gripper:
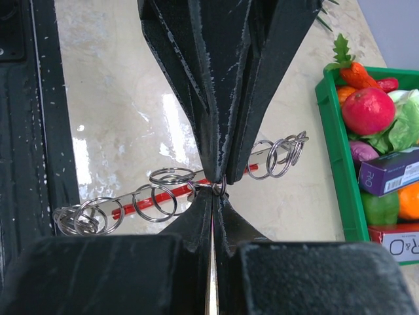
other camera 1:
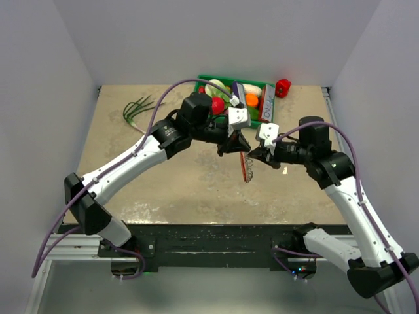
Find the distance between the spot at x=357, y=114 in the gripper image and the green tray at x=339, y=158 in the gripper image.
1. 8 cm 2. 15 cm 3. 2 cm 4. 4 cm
1
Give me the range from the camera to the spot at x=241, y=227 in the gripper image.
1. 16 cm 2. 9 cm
2
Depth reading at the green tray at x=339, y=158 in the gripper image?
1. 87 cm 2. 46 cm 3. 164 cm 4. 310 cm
2
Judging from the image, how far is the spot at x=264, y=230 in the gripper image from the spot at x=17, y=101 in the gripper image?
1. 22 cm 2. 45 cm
2
